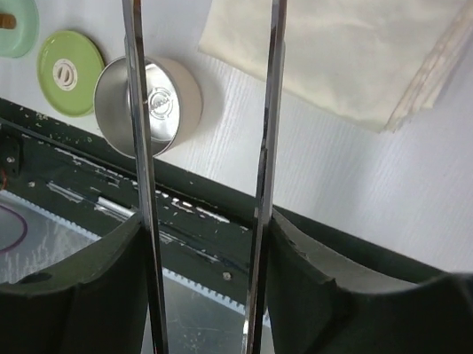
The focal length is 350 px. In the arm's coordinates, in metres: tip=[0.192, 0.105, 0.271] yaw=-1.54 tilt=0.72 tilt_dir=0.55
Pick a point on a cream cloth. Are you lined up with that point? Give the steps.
Cream cloth: pixel (380, 27)
Spot straight below the gripper: (303, 126)
Offset right in the image ~ 0.065 m
Offset up in the image ~ 0.097 m
Image right, in the arm's axes = (cos(yaw), sin(yaw)) = (cos(-1.54), sin(-1.54)) = (0.031, -1.000)
Image up, in the arm's axes = (-sin(yaw), cos(yaw)) = (1.000, 0.031)
Move = offset right * image right + offset up * image up = 0.065 * (0.031, -1.000) + 0.097 * (1.000, 0.031) = (0.099, -0.062) m
New position = tip + move = (0.192, 0.105) + (0.099, -0.062) = (0.291, 0.043) m
Length of the move = sqrt(0.099**2 + (-0.062)**2) = 0.117 m
Lined up (within 0.02 m)? 0.117 >= 0.02, so no
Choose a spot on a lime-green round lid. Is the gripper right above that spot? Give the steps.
Lime-green round lid: pixel (70, 60)
Spot straight below the gripper: (303, 126)
Offset right in the image ~ -0.311 m
Offset up in the image ~ 0.074 m
Image right, in the arm's axes = (cos(yaw), sin(yaw)) = (cos(-1.54), sin(-1.54)) = (0.031, -1.000)
Image up, in the arm's axes = (-sin(yaw), cos(yaw)) = (1.000, 0.031)
Move = offset right * image right + offset up * image up = -0.311 * (0.031, -1.000) + 0.074 * (1.000, 0.031) = (0.064, 0.313) m
New position = tip + move = (0.192, 0.105) + (0.064, 0.313) = (0.256, 0.418) m
Length of the move = sqrt(0.064**2 + 0.313**2) = 0.319 m
Lined up (within 0.02 m)? 0.319 >= 0.02, so no
